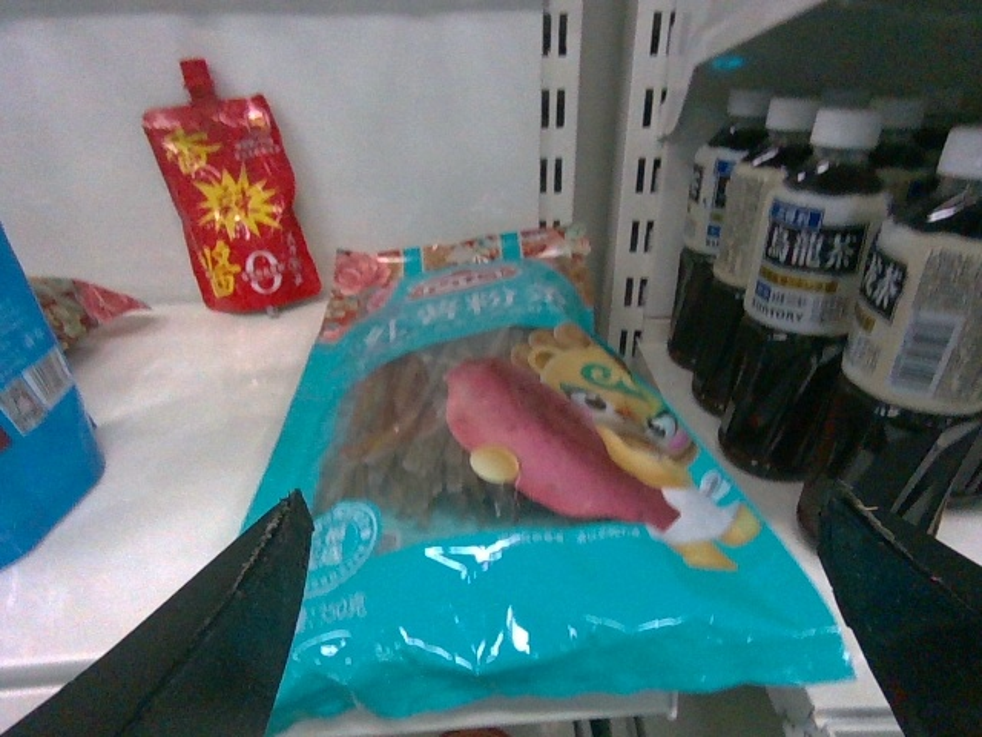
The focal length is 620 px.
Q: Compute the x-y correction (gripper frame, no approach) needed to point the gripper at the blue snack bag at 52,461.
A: left by 22.2 cm and down by 10.6 cm
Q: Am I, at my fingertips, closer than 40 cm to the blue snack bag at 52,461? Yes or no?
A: yes
